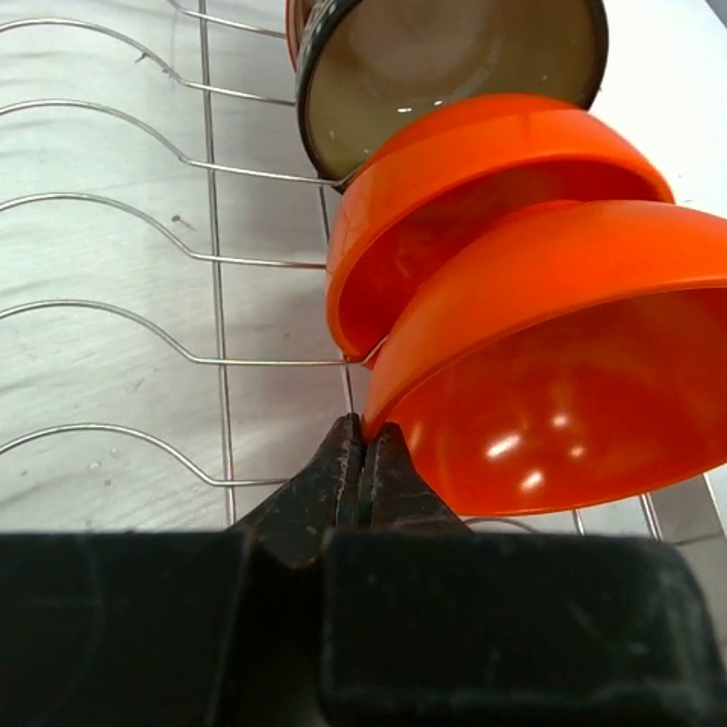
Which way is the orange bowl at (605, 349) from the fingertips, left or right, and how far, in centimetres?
6.8 right
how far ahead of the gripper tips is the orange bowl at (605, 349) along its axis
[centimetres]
3.5
